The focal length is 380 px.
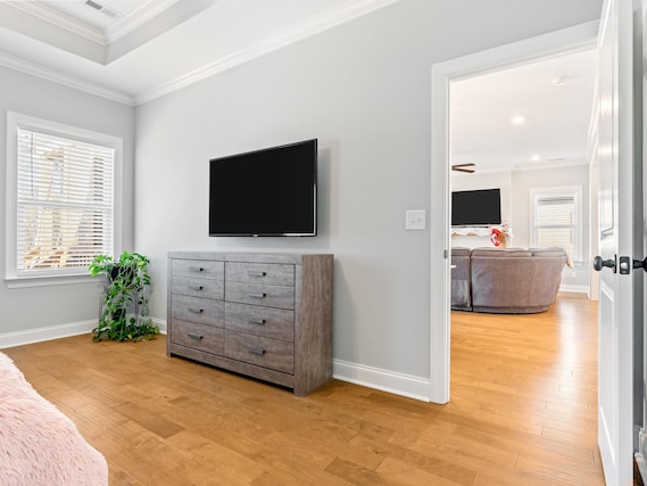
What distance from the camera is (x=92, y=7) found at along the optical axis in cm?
305

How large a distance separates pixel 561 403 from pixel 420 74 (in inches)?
84.5

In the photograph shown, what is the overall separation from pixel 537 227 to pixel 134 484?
27.3 feet

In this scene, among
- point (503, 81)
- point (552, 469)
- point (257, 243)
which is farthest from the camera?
point (503, 81)

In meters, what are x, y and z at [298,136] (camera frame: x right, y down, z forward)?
(-0.19, -0.83, 2.92)

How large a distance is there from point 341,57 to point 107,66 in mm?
2367

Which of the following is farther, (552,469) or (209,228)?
(209,228)

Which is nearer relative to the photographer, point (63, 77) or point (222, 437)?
point (222, 437)

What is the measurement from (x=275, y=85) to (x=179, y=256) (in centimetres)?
161

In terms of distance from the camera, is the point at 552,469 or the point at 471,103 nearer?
the point at 552,469

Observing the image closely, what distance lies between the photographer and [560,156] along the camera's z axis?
701 cm

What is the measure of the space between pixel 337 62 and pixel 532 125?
3.82m

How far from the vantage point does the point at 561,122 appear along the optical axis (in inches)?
201

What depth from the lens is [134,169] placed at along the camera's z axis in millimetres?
4344

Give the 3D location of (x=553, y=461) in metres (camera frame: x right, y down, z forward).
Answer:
(1.00, 0.95, 1.64)

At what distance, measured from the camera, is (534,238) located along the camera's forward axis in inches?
311

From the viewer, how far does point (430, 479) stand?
1508 mm

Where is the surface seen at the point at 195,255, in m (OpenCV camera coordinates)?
(-1.02, 0.10, 3.01)

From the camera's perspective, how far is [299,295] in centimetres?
236

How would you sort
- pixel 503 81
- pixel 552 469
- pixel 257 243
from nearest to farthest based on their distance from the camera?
1. pixel 552 469
2. pixel 257 243
3. pixel 503 81

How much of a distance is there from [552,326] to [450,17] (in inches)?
141

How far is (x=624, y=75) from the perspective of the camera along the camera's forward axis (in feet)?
4.20

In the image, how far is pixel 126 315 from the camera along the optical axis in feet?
13.3
